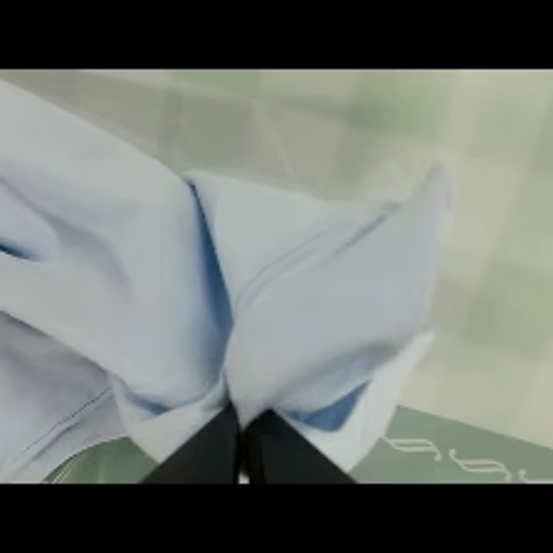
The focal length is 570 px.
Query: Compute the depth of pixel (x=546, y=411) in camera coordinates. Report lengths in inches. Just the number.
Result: 10.8
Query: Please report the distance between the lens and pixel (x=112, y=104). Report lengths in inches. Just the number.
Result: 10.5
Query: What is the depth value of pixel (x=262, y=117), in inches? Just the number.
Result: 10.2
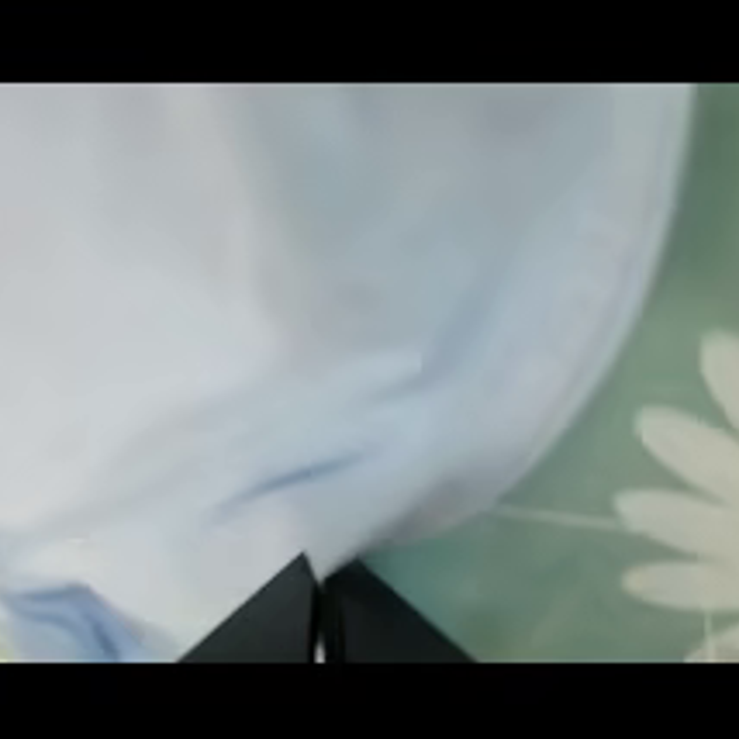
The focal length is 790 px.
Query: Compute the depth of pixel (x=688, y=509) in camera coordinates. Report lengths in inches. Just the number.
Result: 7.2
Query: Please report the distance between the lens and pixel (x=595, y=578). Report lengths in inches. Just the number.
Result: 8.0
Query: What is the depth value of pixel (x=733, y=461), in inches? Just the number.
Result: 6.7
